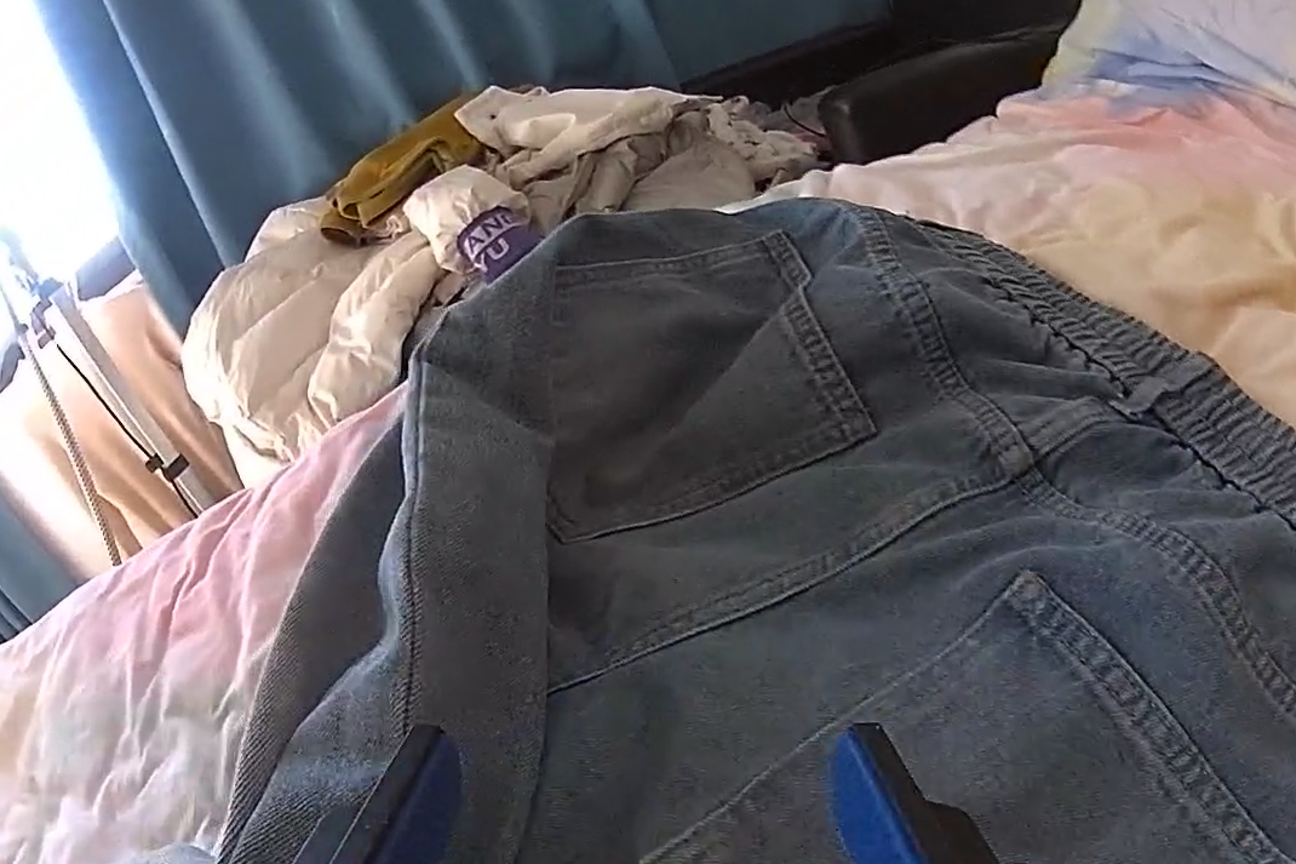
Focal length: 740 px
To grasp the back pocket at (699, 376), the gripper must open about 0.115 m.
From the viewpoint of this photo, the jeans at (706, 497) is 0.280 m away.
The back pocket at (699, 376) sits 0.303 m from the camera.
